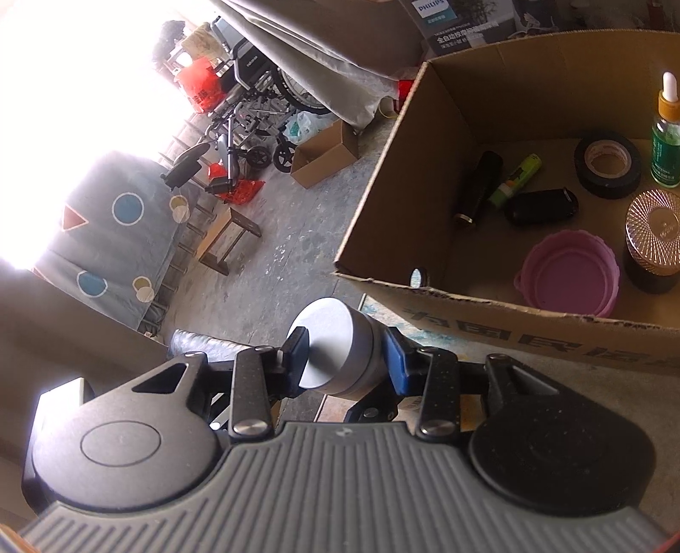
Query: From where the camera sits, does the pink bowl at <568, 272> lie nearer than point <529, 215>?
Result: yes
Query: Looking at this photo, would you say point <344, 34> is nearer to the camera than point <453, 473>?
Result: no
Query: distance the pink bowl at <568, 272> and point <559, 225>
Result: The Euclidean distance from the pink bowl at <568, 272> to point <559, 225> measures 0.047 m.
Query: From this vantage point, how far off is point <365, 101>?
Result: The camera sees point <365, 101> at a depth of 1.275 m.
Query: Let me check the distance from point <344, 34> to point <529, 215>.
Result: Straight-line distance, point <344, 34> to point <529, 215>: 1.135 m.
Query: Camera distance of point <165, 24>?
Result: In camera coordinates, point <165, 24> has a depth of 1.397 m.
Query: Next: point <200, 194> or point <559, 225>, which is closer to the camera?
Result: Between point <200, 194> and point <559, 225>, the one more in the foreground is point <559, 225>.
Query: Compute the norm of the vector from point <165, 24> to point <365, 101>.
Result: The actual distance between point <165, 24> and point <365, 101> is close to 1.526 m.
